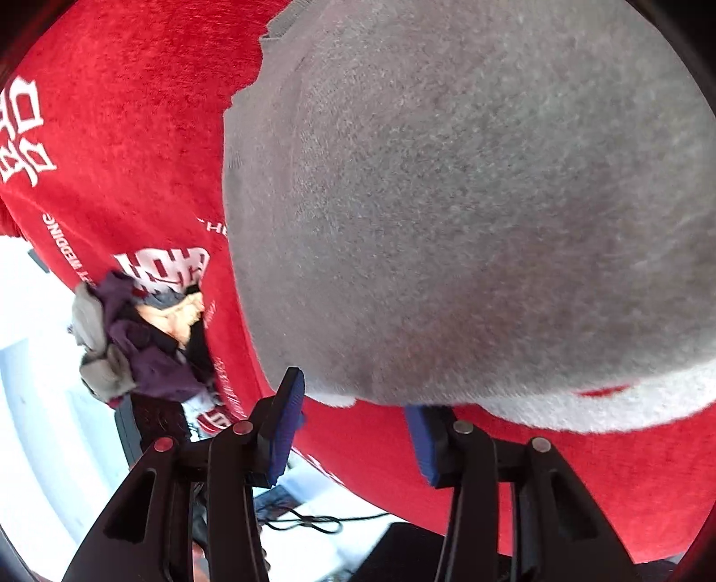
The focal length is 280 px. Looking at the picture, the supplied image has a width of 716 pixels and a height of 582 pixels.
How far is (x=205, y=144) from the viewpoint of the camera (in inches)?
10.31

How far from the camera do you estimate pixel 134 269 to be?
0.534 metres

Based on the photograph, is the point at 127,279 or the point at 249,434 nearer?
the point at 249,434

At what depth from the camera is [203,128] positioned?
0.778 feet

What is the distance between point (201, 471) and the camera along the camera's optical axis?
60mm

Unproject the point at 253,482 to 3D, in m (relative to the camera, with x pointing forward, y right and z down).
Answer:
(0.060, -0.027, 0.049)

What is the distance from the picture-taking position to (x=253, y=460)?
0.211ft

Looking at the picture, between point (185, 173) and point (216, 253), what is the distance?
253 mm

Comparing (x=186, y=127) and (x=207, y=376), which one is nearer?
(x=186, y=127)

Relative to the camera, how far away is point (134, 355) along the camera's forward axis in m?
0.652

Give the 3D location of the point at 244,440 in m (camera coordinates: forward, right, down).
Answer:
(0.069, -0.031, 0.040)

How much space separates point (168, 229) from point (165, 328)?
455 millimetres

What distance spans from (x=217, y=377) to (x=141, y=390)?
0.284 meters

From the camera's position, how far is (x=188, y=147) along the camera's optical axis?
0.257 meters

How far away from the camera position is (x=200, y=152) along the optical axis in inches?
10.78

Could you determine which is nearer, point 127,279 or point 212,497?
point 212,497

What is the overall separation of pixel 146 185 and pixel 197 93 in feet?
0.628
